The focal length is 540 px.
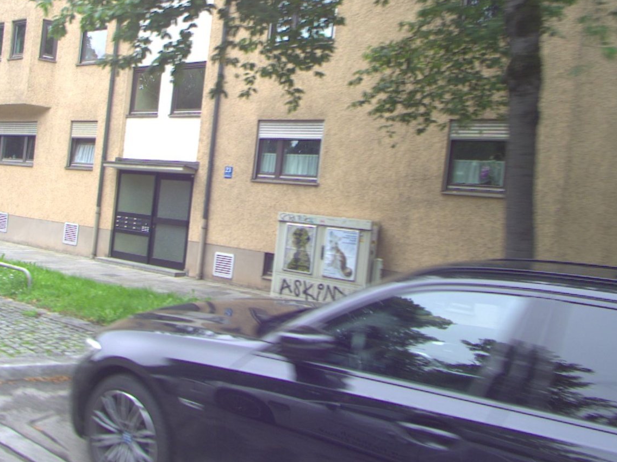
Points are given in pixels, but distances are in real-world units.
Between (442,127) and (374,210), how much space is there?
1.86 meters

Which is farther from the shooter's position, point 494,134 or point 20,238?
point 20,238

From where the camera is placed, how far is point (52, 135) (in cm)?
1446

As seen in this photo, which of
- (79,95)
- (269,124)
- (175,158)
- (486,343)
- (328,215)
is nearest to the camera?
(486,343)

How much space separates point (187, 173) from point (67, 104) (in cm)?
481

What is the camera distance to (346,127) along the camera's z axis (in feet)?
35.2

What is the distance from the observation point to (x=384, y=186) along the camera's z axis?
1034 cm

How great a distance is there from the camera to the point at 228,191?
11.8 meters

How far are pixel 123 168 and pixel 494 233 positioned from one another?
881cm

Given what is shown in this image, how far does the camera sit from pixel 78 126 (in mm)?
14107

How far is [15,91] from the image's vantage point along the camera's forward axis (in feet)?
47.5

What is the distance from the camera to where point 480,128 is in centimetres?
972

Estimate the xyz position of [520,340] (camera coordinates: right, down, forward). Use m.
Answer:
(1.25, 0.63, 3.39)

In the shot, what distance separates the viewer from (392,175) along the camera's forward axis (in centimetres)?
1029

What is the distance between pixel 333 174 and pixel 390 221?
1.45 meters

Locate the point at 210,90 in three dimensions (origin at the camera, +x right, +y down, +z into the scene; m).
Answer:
(-1.13, -1.56, 6.10)

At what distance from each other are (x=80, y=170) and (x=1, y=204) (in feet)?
11.7

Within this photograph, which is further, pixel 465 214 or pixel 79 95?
pixel 79 95

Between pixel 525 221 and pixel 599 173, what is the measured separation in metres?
5.23

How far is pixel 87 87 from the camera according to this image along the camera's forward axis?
13921 millimetres

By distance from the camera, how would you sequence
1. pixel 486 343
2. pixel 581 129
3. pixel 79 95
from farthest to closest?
pixel 79 95, pixel 581 129, pixel 486 343

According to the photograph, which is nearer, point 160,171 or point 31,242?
point 160,171

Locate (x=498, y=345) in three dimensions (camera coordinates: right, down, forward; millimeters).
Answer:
(1139, 669, 3431)
